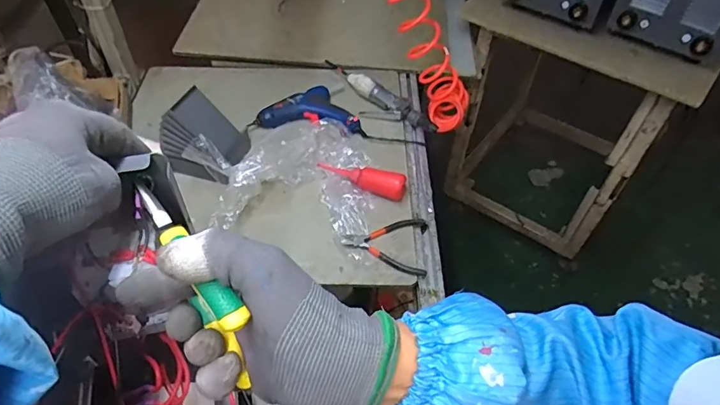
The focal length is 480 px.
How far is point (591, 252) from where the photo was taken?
5.897ft

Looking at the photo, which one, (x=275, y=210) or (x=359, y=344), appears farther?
(x=275, y=210)

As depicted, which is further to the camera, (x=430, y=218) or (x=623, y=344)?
(x=430, y=218)

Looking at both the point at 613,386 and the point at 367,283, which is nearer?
the point at 613,386

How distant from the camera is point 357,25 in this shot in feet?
4.710

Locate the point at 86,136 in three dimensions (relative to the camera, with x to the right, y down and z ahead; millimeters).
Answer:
(-159, -38, 277)

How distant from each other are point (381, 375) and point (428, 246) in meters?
0.639

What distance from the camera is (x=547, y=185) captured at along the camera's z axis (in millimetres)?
2174

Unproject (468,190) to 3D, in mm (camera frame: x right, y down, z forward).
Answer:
(420, -45, 1878)

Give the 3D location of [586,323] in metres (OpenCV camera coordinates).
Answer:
(0.144, 0.077, 0.308)

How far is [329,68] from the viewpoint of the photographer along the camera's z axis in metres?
1.187

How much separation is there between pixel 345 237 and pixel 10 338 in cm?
68.7

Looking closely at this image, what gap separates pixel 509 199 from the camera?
2127 mm

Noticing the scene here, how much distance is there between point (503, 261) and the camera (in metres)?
1.859

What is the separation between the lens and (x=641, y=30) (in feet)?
4.182

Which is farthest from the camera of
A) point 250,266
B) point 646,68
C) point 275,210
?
point 646,68

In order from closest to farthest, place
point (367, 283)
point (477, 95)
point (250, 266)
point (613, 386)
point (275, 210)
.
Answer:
1. point (250, 266)
2. point (613, 386)
3. point (367, 283)
4. point (275, 210)
5. point (477, 95)

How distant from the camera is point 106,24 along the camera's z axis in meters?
1.015

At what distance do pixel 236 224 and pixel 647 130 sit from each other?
1.170 metres

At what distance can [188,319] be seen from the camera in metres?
0.276

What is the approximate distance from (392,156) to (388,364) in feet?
2.571

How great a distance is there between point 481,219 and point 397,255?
1112mm

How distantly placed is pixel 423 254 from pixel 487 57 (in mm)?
831
